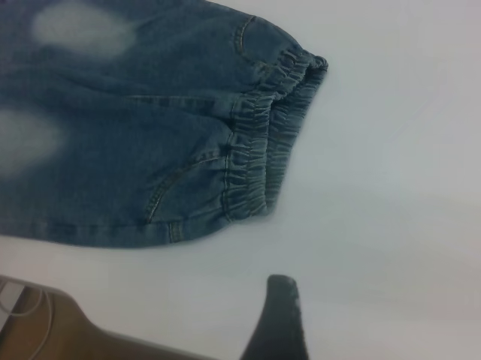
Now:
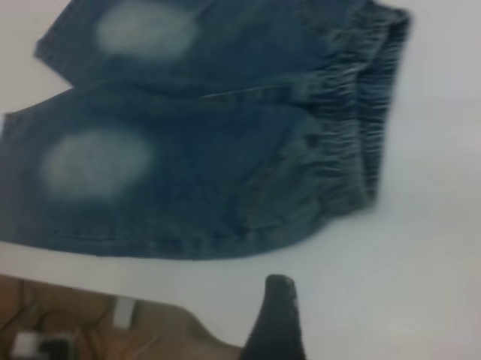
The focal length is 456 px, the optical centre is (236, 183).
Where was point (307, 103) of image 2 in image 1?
[226, 118]
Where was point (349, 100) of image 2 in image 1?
[263, 121]
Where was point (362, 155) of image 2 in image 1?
[267, 169]
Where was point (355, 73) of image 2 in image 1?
[273, 101]
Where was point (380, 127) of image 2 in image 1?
[286, 150]
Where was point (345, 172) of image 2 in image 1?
[250, 182]
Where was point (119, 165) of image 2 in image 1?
[25, 145]
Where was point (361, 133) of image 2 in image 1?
[268, 151]
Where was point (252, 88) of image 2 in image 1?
[178, 96]
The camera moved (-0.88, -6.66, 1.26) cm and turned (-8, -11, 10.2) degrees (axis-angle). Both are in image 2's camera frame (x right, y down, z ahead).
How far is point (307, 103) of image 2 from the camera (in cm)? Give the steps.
Match in image 1: (226, 118)
Lens distortion: small
With the camera's turn undone = (226, 118) rotated by (8, 11, -10.2) degrees = (297, 45)
Shift in y = 45 - 103 = -58 px
Pixels from centre = 45 - 183 = -138 px
Depth = (focal length * move down - pixels from centre * move ahead) / shift = (456 * (-6.66) - (-138) * 1.26) / (-58) = (-3036.96 - (-173.88)) / (-58) = -2863.08 / (-58) = 49.4 cm
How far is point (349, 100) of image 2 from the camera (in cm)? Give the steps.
Match in image 1: (263, 121)
Lens distortion: small
With the camera's turn undone = (263, 121) rotated by (8, 11, -10.2) degrees = (337, 40)
Shift in y = 40 - 100 = -60 px
Pixels from centre = 40 - 183 = -143 px
Depth = (focal length * move down - pixels from centre * move ahead) / shift = (456 * (-6.66) - (-143) * 1.26) / (-60) = (-3036.96 - (-180.18)) / (-60) = -2856.78 / (-60) = 47.6 cm
